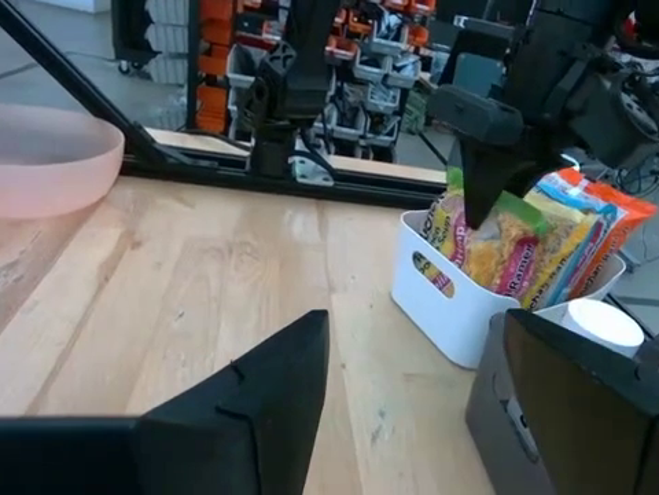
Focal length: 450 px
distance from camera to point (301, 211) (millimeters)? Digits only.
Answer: 570
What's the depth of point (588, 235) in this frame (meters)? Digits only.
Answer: 0.354
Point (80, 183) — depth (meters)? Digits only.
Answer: 0.450
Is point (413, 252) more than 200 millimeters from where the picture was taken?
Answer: yes
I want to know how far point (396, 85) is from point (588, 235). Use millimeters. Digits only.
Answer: 1945
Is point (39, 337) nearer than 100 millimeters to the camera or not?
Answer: no
